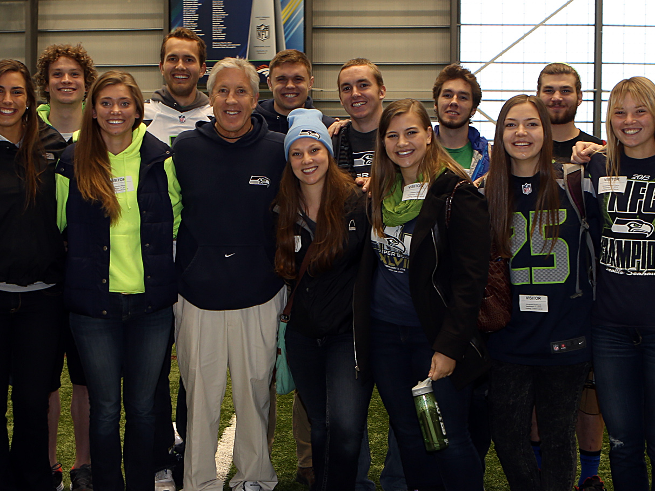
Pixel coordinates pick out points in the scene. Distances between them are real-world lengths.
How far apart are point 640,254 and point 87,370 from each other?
7.31ft

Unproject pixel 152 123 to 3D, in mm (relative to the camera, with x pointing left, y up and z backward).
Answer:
(962, 671, -4306)

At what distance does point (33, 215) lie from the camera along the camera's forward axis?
3154 mm

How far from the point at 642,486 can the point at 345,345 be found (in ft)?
4.03

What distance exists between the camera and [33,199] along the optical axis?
3164mm

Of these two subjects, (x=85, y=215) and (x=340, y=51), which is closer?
(x=85, y=215)

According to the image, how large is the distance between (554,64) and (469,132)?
1.64 ft

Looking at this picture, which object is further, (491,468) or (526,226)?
(491,468)

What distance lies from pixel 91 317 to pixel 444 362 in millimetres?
1443

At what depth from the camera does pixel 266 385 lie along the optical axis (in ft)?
11.4

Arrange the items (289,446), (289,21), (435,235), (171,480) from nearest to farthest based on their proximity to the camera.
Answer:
1. (435,235)
2. (171,480)
3. (289,446)
4. (289,21)

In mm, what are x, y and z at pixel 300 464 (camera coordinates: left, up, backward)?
(137, -1111, -3991)

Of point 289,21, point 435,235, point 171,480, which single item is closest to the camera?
point 435,235

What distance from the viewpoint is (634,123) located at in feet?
9.41

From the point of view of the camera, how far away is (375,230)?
3133mm

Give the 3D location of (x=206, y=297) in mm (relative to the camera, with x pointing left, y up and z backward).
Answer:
(510, -220, -3293)

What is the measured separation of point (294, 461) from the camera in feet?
14.4

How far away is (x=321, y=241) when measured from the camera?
3.15 metres

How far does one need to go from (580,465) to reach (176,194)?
8.09 ft

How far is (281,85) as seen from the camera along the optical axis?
4.06 meters

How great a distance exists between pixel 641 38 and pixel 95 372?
66.7 ft

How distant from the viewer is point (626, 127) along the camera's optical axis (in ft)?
9.48
